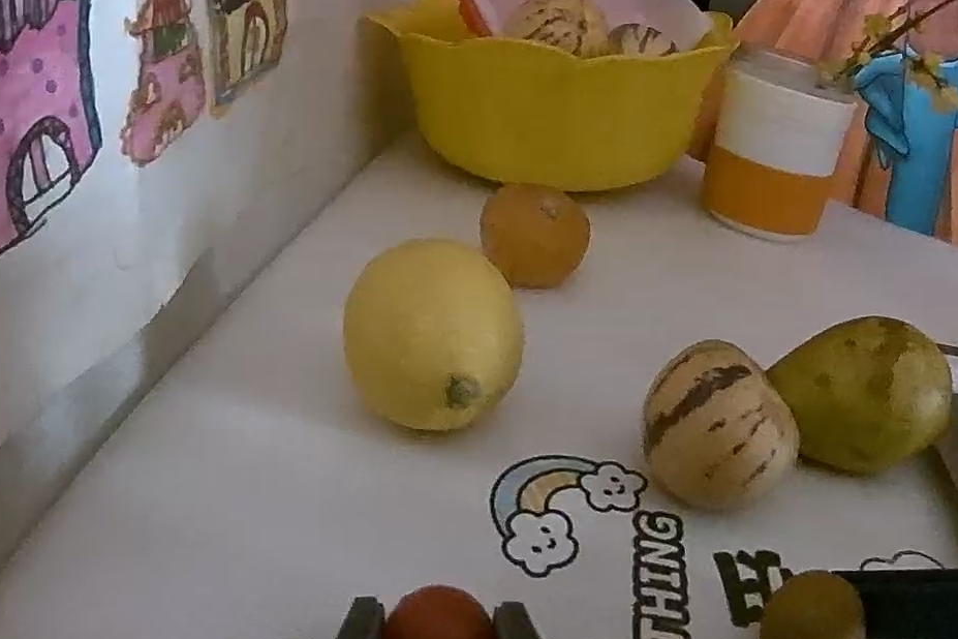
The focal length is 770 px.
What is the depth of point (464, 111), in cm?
37.6
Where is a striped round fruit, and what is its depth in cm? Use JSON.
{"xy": [720, 438], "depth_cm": 19.2}
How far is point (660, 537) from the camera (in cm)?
20.6
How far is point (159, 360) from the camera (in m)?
0.248
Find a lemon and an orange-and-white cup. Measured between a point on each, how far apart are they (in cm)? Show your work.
Lemon: at (433, 327), depth ≈ 20.5 cm
Orange-and-white cup: at (783, 125), depth ≈ 36.6 cm
Gap across the image ≈ 23.8 cm
Depth gap = 36.6 - 20.5 = 16.1 cm
Straight-line distance = √(gap across the image² + depth gap²) = √(23.8² + 16.1²) = 28.7 cm
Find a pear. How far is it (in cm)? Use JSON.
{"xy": [870, 387], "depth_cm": 21.0}
